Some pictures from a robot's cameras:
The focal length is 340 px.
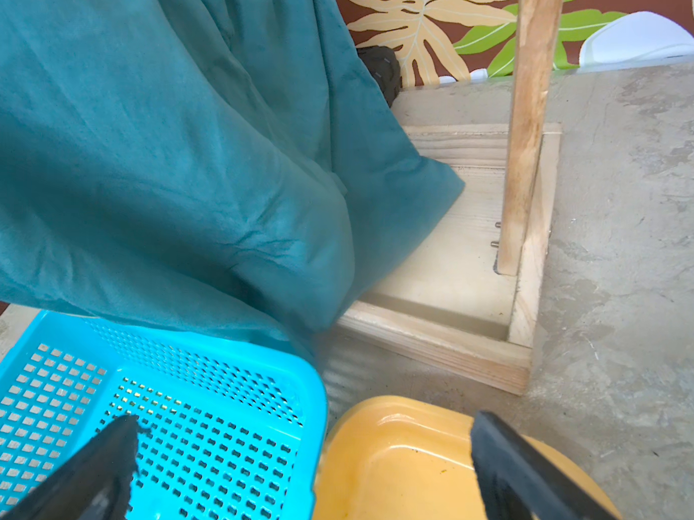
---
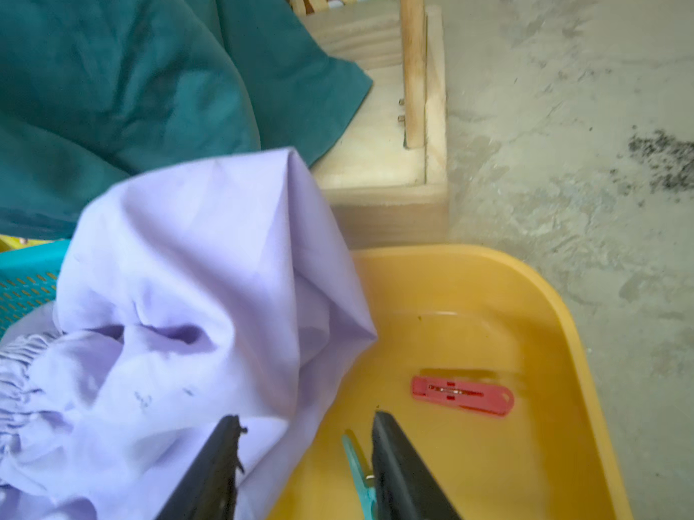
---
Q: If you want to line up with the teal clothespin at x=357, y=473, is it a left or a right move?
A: Right, I think.
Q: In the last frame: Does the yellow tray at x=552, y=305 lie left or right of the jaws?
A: The answer is right.
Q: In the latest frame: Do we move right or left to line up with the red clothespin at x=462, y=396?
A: The red clothespin at x=462, y=396? right.
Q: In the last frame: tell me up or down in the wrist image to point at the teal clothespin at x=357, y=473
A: It's down.
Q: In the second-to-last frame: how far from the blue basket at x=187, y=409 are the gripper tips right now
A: I estimate 0.315 m.
